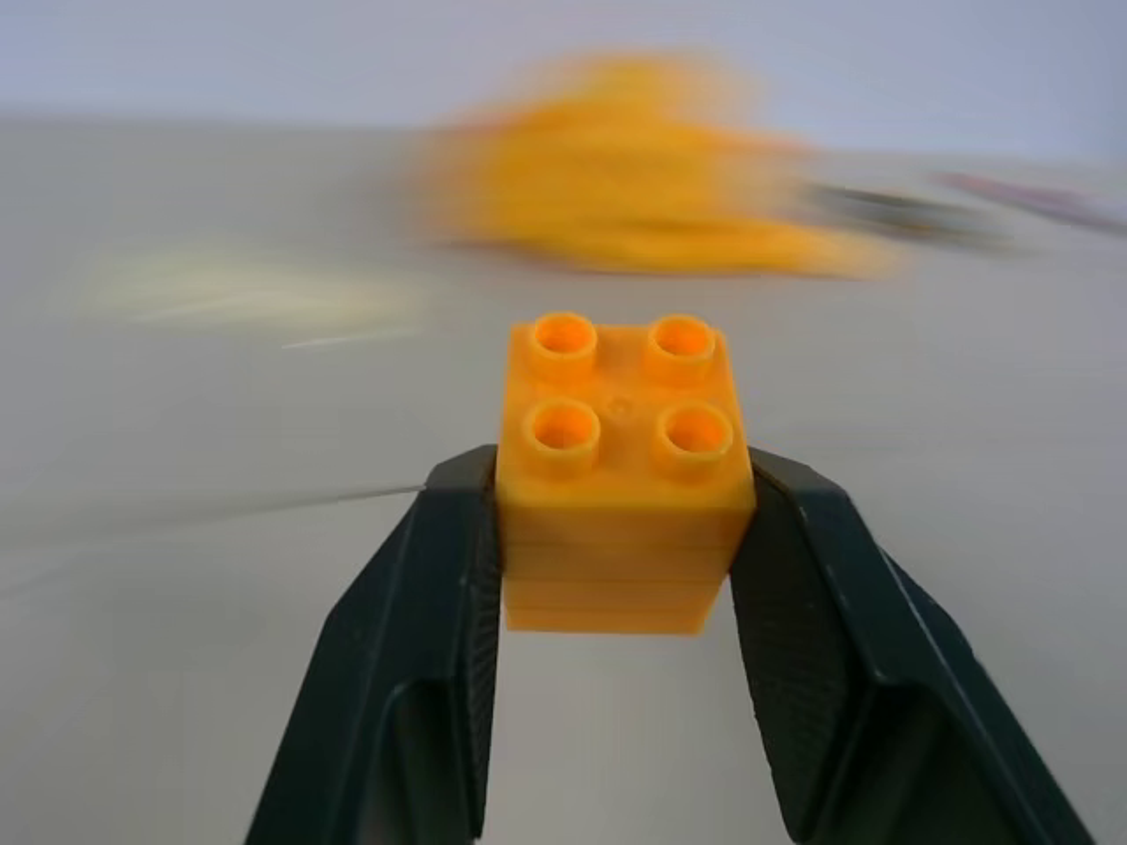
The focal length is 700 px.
Am I right that the orange-yellow cube at (620, 472) is wider than 0.07 m?
no

What would the orange-yellow cube at (620, 472) measure tip to tip (metres)? A rough figure will do. Number only.
0.04

